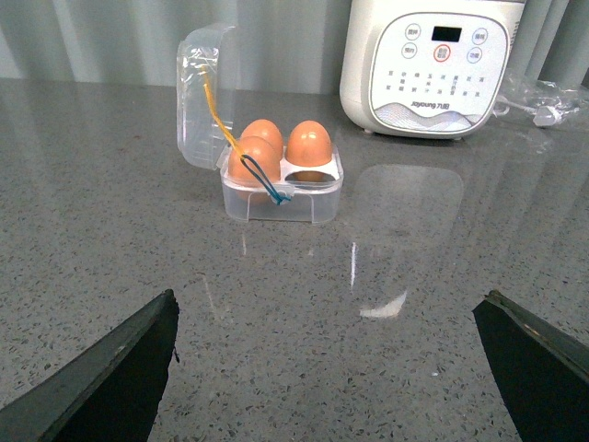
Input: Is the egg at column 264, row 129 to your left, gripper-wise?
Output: yes
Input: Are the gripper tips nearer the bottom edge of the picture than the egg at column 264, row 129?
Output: Yes.
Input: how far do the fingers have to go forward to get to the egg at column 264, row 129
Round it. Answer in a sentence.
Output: Only counting the approach direction, the egg at column 264, row 129 is forward of the fingertip plane by 24 centimetres.
